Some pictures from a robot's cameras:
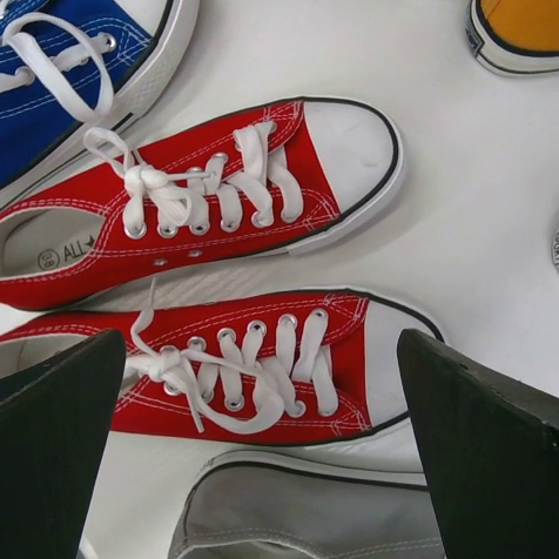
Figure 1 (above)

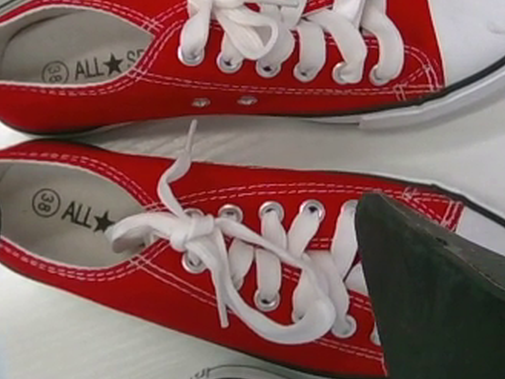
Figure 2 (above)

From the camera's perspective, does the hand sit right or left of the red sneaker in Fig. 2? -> left
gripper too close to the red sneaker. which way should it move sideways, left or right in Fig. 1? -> right
